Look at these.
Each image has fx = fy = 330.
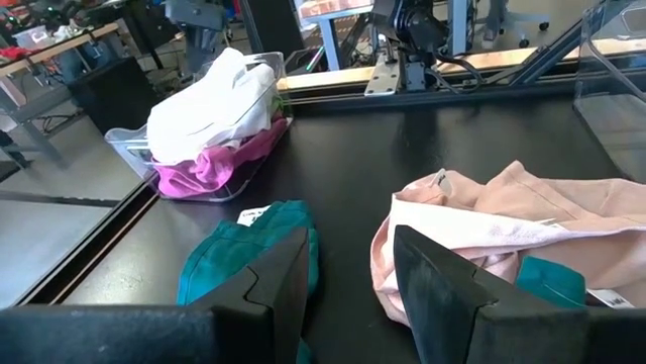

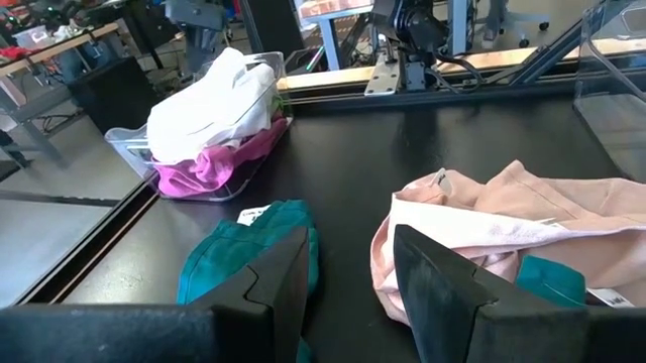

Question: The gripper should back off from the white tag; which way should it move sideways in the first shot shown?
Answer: left

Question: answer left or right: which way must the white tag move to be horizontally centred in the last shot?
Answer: left

